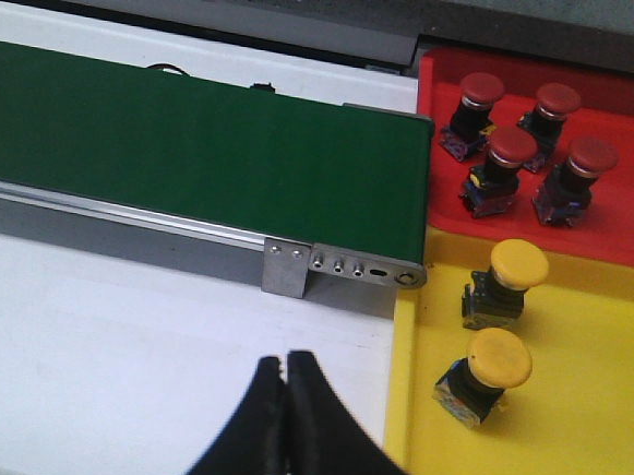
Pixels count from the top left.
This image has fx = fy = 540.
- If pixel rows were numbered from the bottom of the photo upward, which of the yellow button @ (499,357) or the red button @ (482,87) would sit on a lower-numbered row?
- the yellow button
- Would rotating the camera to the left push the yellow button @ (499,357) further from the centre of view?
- yes
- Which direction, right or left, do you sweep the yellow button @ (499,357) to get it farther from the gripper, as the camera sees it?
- right
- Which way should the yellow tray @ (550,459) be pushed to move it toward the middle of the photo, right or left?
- left
